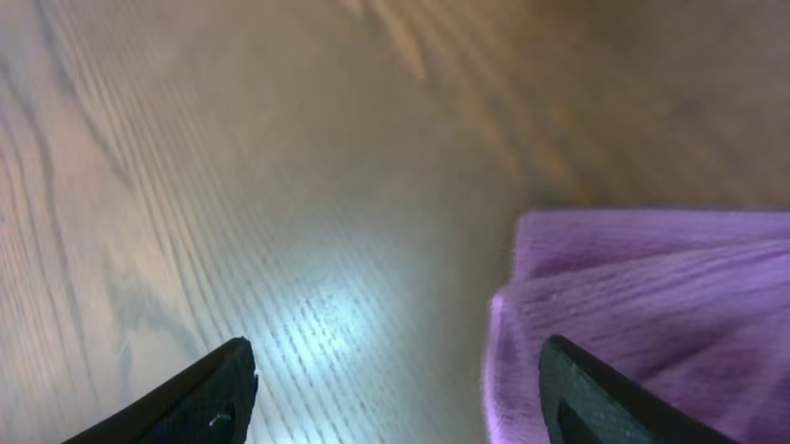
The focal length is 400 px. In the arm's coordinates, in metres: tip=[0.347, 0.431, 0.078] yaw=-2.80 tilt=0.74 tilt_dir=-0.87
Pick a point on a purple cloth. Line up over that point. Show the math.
Purple cloth: at (657, 285)
Going straight down, the gripper lands at: (453, 348)
Error right in the picture ≈ 0.079 m
Error up in the picture ≈ 0.024 m
Picture right, in the arm's axes = (cos(yaw), sin(yaw)) = (cos(-2.80), sin(-2.80)) = (-0.942, -0.335)
Picture up, in the arm's axes = (-sin(yaw), cos(yaw)) = (0.335, -0.942)
Move = error right · picture right + error up · picture up = 0.079 · (-0.942, -0.335) + 0.024 · (0.335, -0.942) = (-0.066, -0.049) m
Goal = tip + move = (0.347, 0.431) + (-0.066, -0.049) = (0.281, 0.382) m
Length of the move = √((-0.066)² + (-0.049)²) = 0.082 m
Lined up before moving (within 0.02 m)? 0.082 ≥ 0.02, so no
